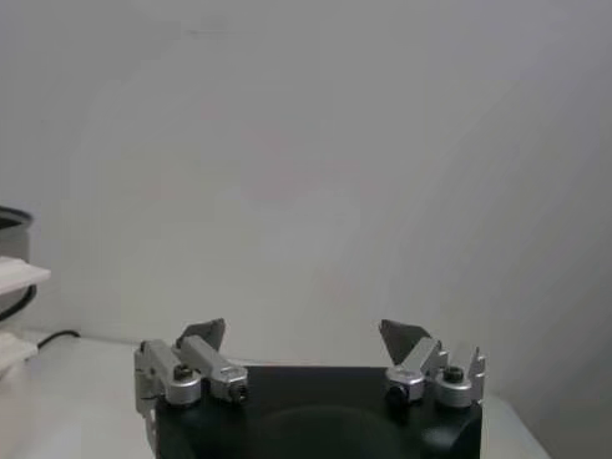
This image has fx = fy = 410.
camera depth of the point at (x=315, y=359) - 59.5cm
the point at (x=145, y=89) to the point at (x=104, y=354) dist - 38.7cm
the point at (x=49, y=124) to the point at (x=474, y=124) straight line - 59.9cm
